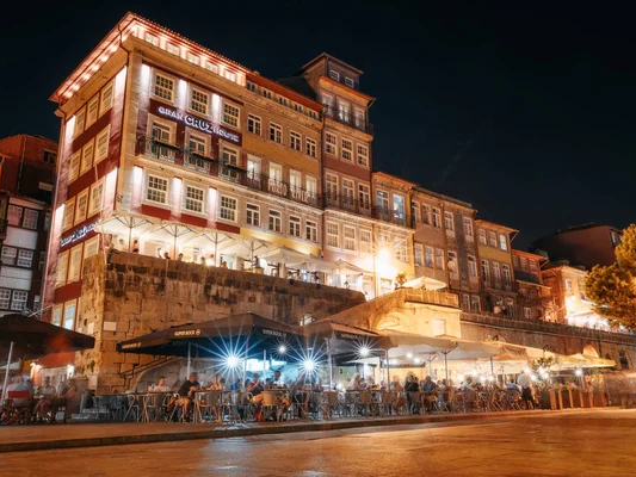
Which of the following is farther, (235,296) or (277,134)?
(277,134)

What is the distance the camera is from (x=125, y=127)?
28.9m

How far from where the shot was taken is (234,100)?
3410 cm

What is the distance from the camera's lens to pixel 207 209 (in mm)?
31303

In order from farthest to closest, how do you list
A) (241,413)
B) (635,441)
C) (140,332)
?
(140,332)
(241,413)
(635,441)

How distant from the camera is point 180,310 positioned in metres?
25.5

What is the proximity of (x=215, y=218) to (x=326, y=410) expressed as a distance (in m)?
16.2

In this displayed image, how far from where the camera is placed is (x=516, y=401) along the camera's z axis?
24070 mm

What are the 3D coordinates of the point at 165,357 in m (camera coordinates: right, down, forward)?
(-6.16, 4.79, 23.87)

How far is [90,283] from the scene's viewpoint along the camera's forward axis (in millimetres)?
24557

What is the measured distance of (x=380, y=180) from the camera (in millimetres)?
41933

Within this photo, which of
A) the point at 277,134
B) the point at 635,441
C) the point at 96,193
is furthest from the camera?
the point at 277,134

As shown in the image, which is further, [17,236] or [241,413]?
[17,236]

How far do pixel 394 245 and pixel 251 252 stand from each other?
13253mm

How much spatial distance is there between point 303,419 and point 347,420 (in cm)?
147

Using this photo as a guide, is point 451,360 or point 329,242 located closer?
point 451,360

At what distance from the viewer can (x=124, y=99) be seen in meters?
29.4

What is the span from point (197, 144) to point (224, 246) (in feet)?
19.3

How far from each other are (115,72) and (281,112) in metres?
10.0

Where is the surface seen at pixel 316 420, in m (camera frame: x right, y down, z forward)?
(-0.03, 5.31, 17.28)

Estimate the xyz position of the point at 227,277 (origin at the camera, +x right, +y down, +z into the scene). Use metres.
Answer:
(-4.21, 1.80, 27.50)

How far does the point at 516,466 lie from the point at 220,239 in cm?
2527

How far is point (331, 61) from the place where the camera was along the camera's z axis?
40780 mm
